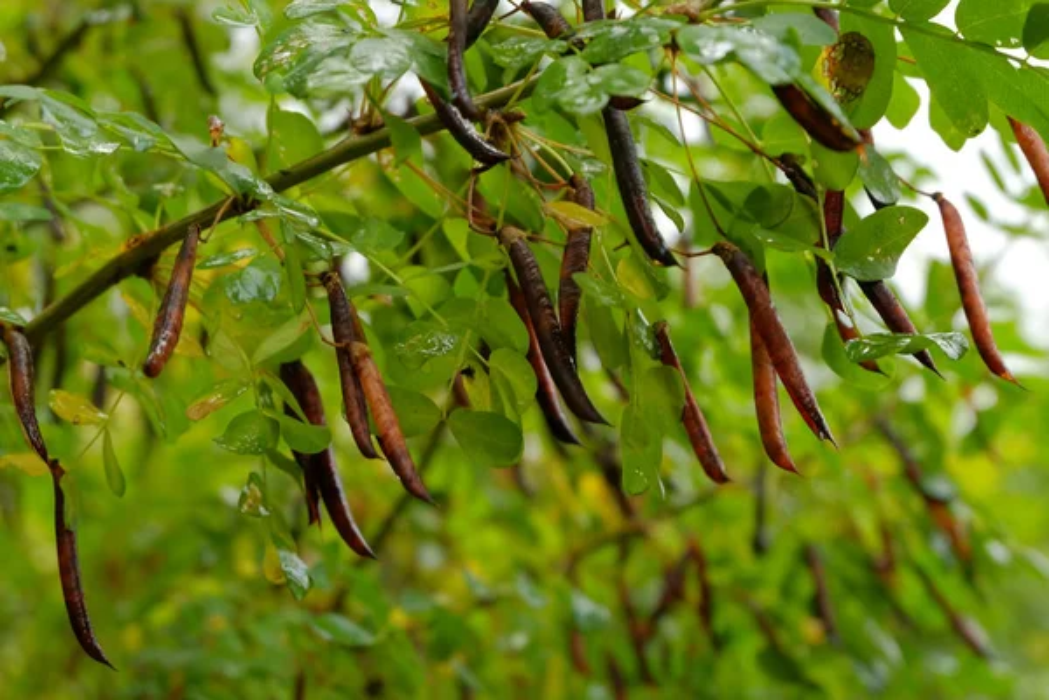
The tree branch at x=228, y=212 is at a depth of 38.2 cm.
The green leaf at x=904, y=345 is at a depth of 35.5 cm.
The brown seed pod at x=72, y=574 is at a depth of 39.0 cm.
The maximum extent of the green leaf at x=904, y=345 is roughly 2.3 cm.
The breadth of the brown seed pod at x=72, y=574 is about 0.4 cm.
